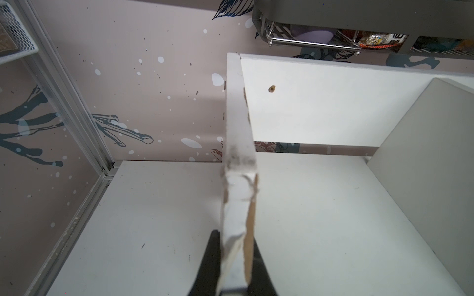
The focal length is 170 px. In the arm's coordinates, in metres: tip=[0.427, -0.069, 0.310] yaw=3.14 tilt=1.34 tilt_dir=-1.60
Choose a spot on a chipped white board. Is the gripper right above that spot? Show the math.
Chipped white board: at (333, 103)
Where the gripper would land: (234, 238)
Gap right in the image ≈ 0.090 m
Gap up in the image ≈ 0.103 m
Image right, in the arm's axes = (cos(yaw), sin(yaw)) = (cos(3.14), sin(3.14)) = (-1.000, 0.002)
Image up, in the arm's axes = (-sin(yaw), cos(yaw)) = (-0.002, -1.000)
Move = gap right · image right + gap up · image up = 0.090 · (-1.000, 0.002) + 0.103 · (-0.002, -1.000) = (-0.090, -0.103) m
Target = tip + move = (0.427, -0.069) + (-0.090, -0.103) = (0.337, -0.172) m
Length of the move = √((-0.090)² + (-0.103)²) = 0.137 m
Lined up (within 0.02 m)? 0.137 ≥ 0.02, so no
